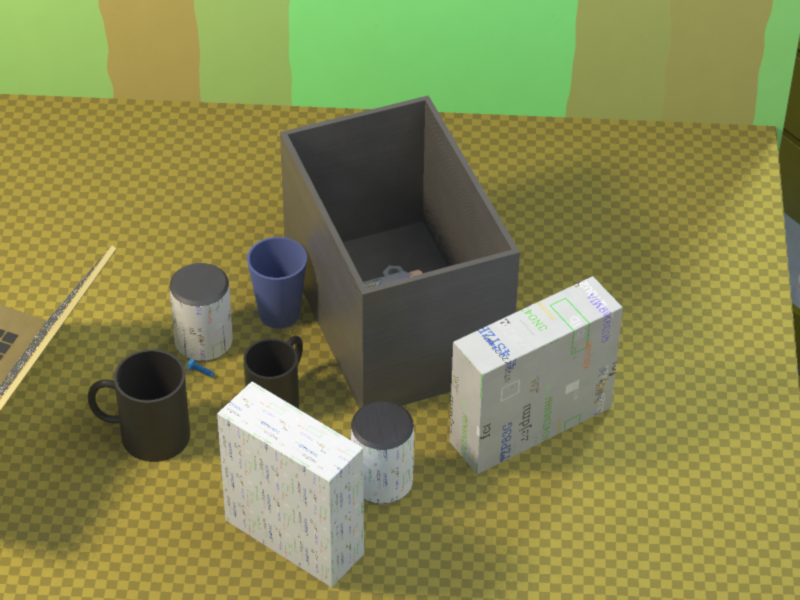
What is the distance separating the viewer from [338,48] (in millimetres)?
3140

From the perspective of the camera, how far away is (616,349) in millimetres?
2759

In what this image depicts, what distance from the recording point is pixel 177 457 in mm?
2779

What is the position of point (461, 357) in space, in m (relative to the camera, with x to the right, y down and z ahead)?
(0.072, 0.067, 2.664)

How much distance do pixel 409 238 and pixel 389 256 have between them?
1.69 inches

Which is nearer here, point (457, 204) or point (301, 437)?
point (301, 437)

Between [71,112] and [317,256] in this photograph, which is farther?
[71,112]

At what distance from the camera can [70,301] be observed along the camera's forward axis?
2.70m

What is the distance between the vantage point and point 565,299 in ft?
8.90

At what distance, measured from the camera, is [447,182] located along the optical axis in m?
2.90

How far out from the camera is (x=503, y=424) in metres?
2.72

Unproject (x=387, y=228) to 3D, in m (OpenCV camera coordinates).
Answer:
(-0.017, -0.095, 3.044)

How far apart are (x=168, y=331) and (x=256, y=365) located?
161mm

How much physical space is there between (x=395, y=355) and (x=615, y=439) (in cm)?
29.2

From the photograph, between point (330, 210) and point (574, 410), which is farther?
point (330, 210)

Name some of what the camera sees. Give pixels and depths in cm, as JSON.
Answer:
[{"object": "mug", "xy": [275, 367], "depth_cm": 283.4}]

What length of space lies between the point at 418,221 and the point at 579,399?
0.40m

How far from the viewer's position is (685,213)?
3078 mm
